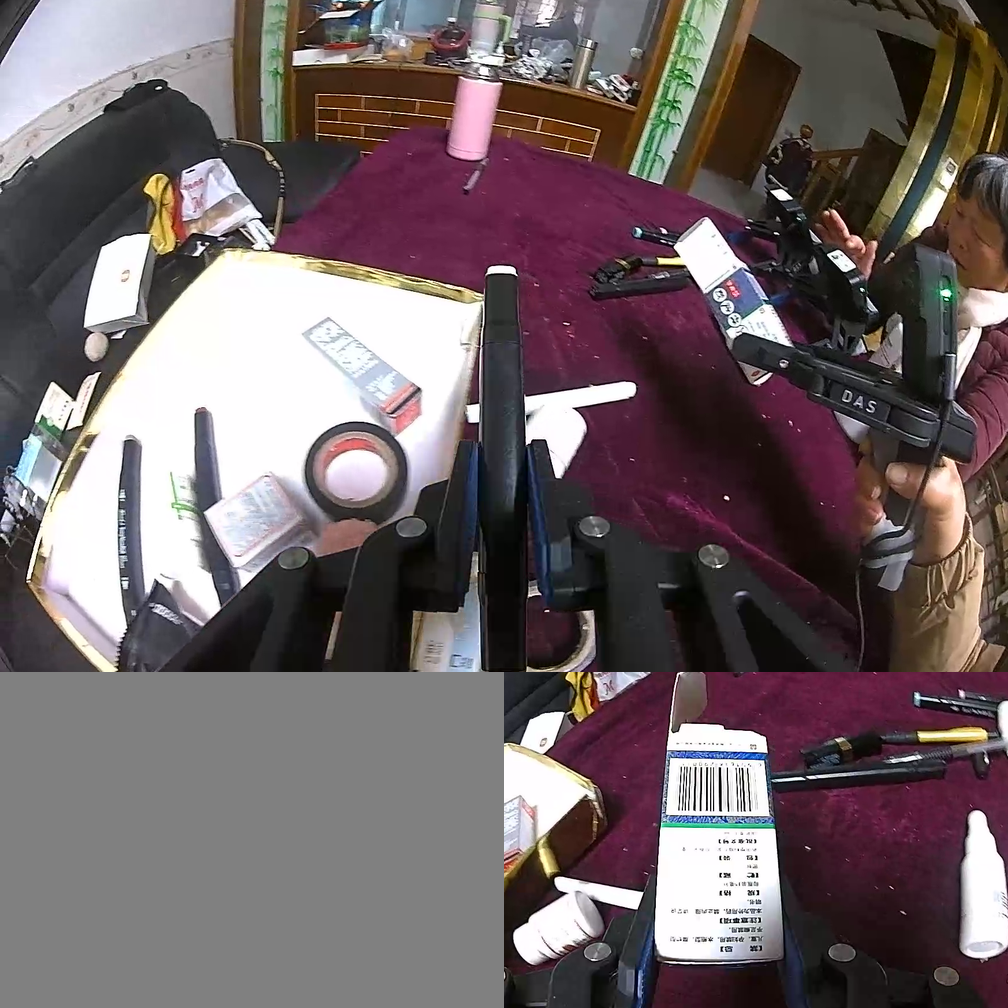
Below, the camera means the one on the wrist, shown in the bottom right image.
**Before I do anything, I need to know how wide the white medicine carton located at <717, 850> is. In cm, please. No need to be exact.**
3 cm

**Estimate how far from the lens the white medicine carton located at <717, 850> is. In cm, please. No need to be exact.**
Roughly 10 cm.

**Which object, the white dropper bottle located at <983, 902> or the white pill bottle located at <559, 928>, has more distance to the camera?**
I think the white pill bottle.

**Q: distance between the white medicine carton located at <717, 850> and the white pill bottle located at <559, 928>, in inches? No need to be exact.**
About 6 in apart.

